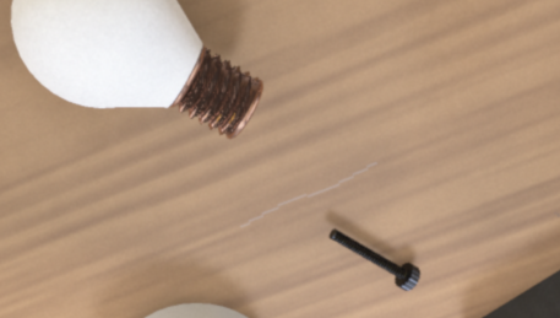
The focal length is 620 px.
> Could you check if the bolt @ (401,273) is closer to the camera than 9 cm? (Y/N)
N
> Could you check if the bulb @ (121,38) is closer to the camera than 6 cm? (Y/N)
N
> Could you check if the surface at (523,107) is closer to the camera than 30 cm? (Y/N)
Y
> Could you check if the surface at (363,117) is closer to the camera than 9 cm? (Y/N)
N
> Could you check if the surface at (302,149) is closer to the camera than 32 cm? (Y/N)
Y
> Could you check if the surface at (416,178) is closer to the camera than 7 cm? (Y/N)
N
